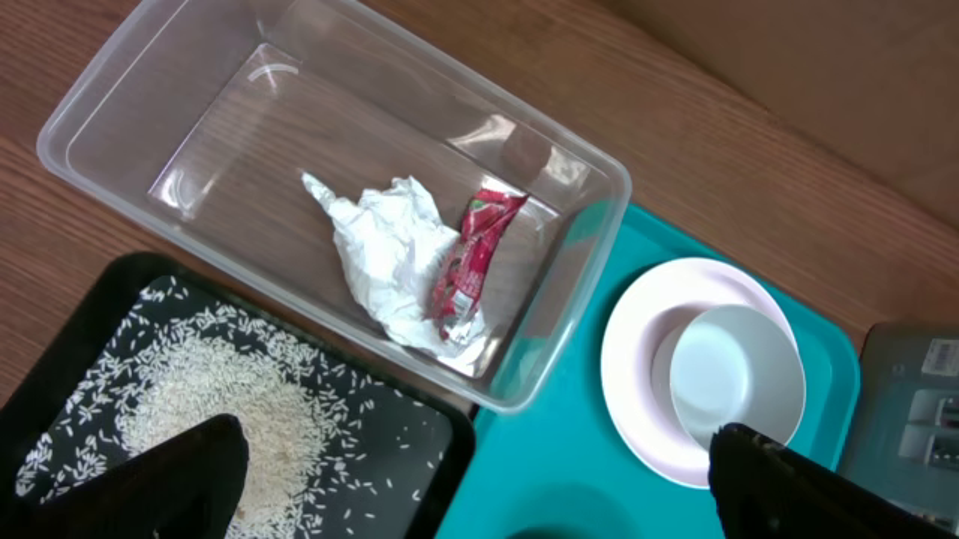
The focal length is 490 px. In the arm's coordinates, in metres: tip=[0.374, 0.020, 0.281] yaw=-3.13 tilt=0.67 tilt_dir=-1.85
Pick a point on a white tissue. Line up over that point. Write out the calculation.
White tissue: at (394, 240)
Where the gripper would land: (394, 382)
Error right in the image ≈ -0.007 m
Error up in the image ≈ 0.101 m
Image right, in the arm's axes = (cos(yaw), sin(yaw)) = (cos(-3.13), sin(-3.13)) = (-1.000, -0.012)
Image up, in the arm's axes = (-sin(yaw), cos(yaw)) = (0.012, -1.000)
Move = error right * image right + error up * image up = -0.007 * (-1.000, -0.012) + 0.101 * (0.012, -1.000) = (0.008, -0.101) m
Goal = tip + move = (0.374, 0.020) + (0.008, -0.101) = (0.382, -0.081) m
Distance to move = sqrt(0.008^2 + (-0.101)^2) = 0.101 m
Lined up before the move (within 0.02 m)? 0.101 >= 0.02, so no
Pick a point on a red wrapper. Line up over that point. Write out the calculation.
Red wrapper: at (495, 207)
Where the gripper would land: (394, 382)
Error right in the image ≈ 0.074 m
Error up in the image ≈ 0.140 m
Image right, in the arm's axes = (cos(yaw), sin(yaw)) = (cos(-3.13), sin(-3.13)) = (-1.000, -0.012)
Image up, in the arm's axes = (-sin(yaw), cos(yaw)) = (0.012, -1.000)
Move = error right * image right + error up * image up = 0.074 * (-1.000, -0.012) + 0.140 * (0.012, -1.000) = (-0.072, -0.141) m
Goal = tip + move = (0.374, 0.020) + (-0.072, -0.141) = (0.302, -0.121) m
Distance to move = sqrt((-0.072)^2 + (-0.141)^2) = 0.158 m
Lined up before the move (within 0.02 m)? 0.158 >= 0.02, so no
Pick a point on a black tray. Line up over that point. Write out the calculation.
Black tray: at (87, 334)
Where the gripper would land: (394, 382)
Error right in the image ≈ -0.208 m
Error up in the image ≈ 0.031 m
Image right, in the arm's axes = (cos(yaw), sin(yaw)) = (cos(-3.13), sin(-3.13)) = (-1.000, -0.012)
Image up, in the arm's axes = (-sin(yaw), cos(yaw)) = (0.012, -1.000)
Move = error right * image right + error up * image up = -0.208 * (-1.000, -0.012) + 0.031 * (0.012, -1.000) = (0.208, -0.029) m
Goal = tip + move = (0.374, 0.020) + (0.208, -0.029) = (0.582, -0.009) m
Distance to move = sqrt(0.208^2 + (-0.029)^2) = 0.210 m
Lined up before the move (within 0.02 m)? 0.210 >= 0.02, so no
